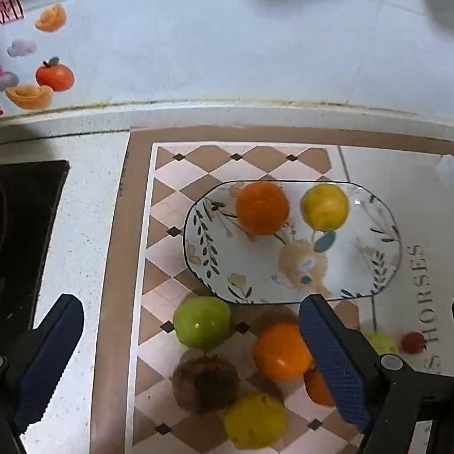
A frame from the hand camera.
To drag a cursor across this photo from the green fruit seen at <200, 319> to the lemon seen at <326, 207>, which way would you move the mouse, right or left?
right
Scanning the photo bottom row first and moving up, which gets encountered later, the lemon seen at <326, 207> or the green fruit seen at <200, 319>?
the lemon
To put a marker next to the lemon seen at <326, 207> on the side nearest the green fruit seen at <200, 319>, should it go on the right or left of the lemon seen at <326, 207> in the photo?
left
From which side should air be blown at the patterned plate seen at <354, 261> to move it toward the photo's middle, left or right?
right
